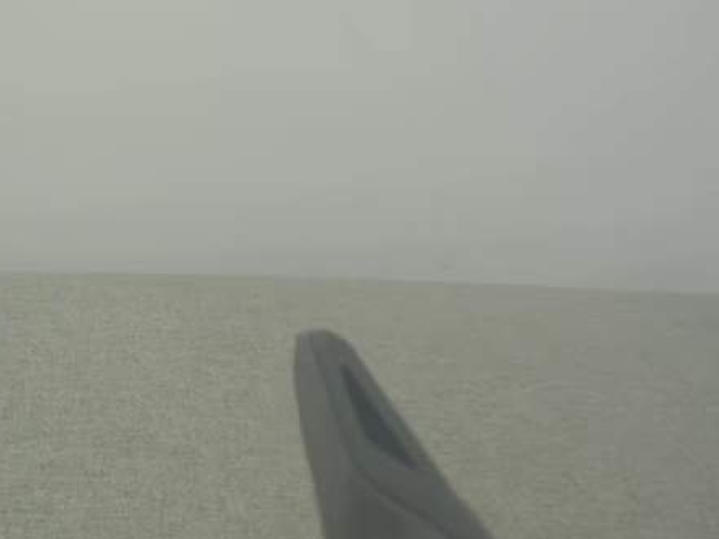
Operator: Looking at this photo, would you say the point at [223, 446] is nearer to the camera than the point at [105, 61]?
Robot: Yes.
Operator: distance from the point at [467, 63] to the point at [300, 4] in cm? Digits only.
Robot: 13.7
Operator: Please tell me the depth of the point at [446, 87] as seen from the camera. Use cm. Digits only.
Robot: 64.2
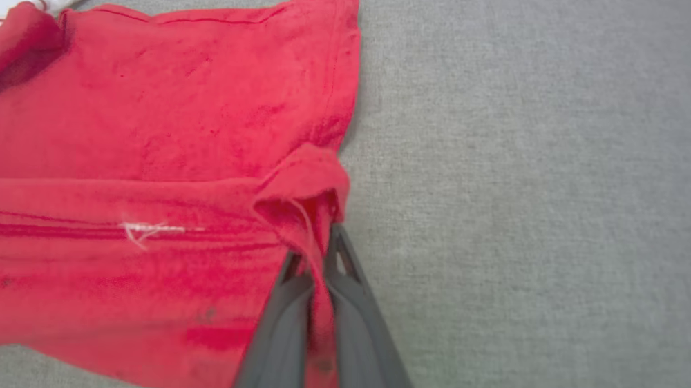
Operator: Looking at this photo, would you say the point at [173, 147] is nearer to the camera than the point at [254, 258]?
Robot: No.
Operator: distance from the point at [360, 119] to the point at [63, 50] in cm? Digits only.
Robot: 19.7
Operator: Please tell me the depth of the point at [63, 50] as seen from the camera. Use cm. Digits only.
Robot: 20.2
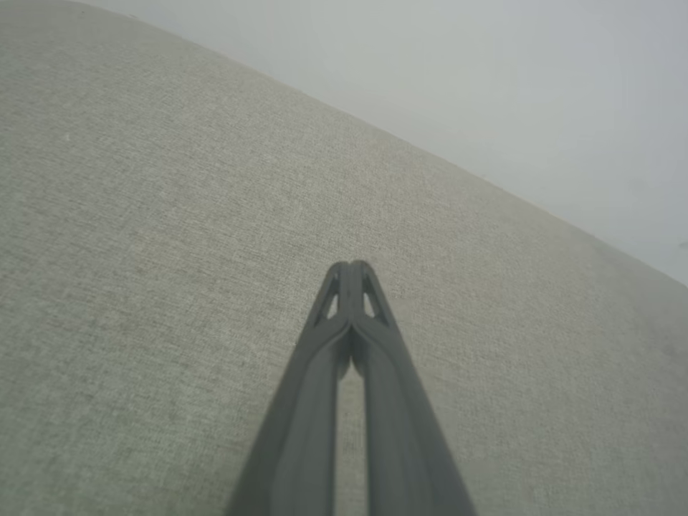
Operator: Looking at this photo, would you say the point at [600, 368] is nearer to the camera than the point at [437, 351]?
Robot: No.
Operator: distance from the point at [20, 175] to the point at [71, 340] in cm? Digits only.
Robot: 10.6
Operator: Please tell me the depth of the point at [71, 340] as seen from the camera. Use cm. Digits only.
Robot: 14.9
